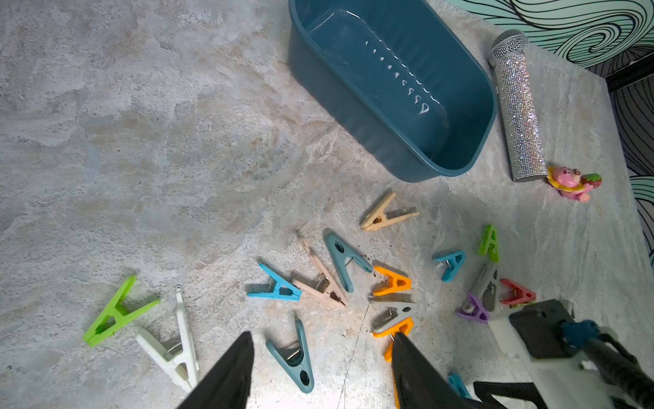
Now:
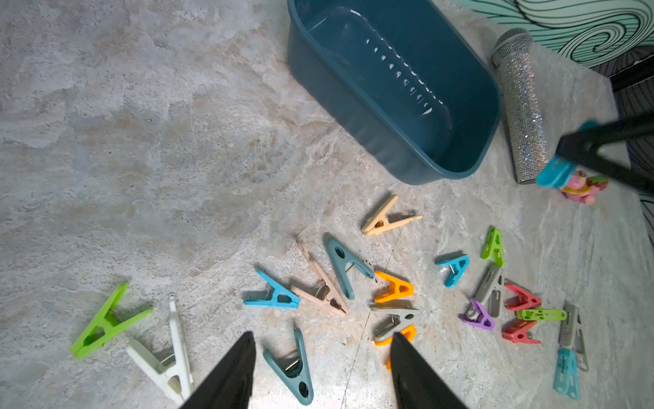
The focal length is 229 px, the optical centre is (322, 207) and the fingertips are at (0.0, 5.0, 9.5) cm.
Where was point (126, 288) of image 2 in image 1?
[135, 280]
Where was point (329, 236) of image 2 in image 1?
[329, 231]
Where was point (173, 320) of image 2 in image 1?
[180, 311]
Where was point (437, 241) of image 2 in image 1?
[434, 237]
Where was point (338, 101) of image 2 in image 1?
[338, 101]
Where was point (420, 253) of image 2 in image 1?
[417, 249]
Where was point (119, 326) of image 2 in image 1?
[128, 315]
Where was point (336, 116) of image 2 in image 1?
[336, 115]
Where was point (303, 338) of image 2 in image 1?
[304, 329]
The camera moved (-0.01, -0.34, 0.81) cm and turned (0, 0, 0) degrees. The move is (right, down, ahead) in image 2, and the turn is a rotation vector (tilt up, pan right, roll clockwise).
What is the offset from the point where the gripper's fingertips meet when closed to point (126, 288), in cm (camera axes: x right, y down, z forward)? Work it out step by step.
Match in image 1: (135, 280)
Lens distortion: small
With the camera's turn undone = (135, 280) rotated by (0, 0, 0) degrees = (135, 280)
Shift in x = 135 - 126 = 9 px, too small to triangulate
Depth: about 17.5 cm
Right of the camera: about -15.0 cm
Down from the camera: about 5.8 cm
Offset = (right, down, depth) - fingertips = (-15.0, 5.8, 17.5) - (0.0, 5.0, 9.5) = (-15.0, 0.8, 8.0) cm
Between the fingers? no
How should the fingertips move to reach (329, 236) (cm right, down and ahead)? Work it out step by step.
Match in image 1: (329, 231)
Lens distortion: small
With the camera's turn undone = (329, 231) rotated by (0, 0, 0) degrees = (329, 231)
Shift in y = 231 - 236 = -5 px, too small to triangulate
Depth: about 23.7 cm
Right of the camera: about 0.7 cm
Down from the camera: about 2.8 cm
Offset = (right, down, depth) - fingertips = (0.7, 2.8, 23.7) - (0.0, 5.0, 9.5) = (0.7, -2.2, 14.2) cm
Between the fingers? no
